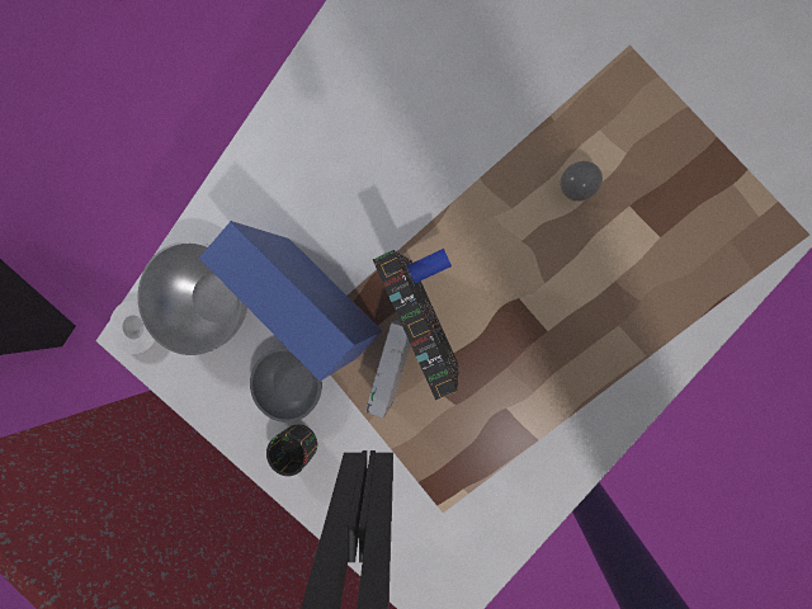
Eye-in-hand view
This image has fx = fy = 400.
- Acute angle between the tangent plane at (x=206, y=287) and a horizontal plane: 0 deg
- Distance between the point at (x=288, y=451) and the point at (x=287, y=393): 7.5cm
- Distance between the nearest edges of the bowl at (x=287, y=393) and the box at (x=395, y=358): 6.6cm
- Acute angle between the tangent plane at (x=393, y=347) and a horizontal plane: 0 deg
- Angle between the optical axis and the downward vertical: 8 deg
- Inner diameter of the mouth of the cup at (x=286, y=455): 4.5cm
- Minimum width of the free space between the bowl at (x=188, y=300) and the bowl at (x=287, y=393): 4.1cm
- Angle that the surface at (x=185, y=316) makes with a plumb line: 51 deg
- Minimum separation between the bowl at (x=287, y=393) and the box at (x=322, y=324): 3.4cm
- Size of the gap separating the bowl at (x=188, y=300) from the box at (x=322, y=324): 1.2cm
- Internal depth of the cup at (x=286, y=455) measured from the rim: 3.4cm
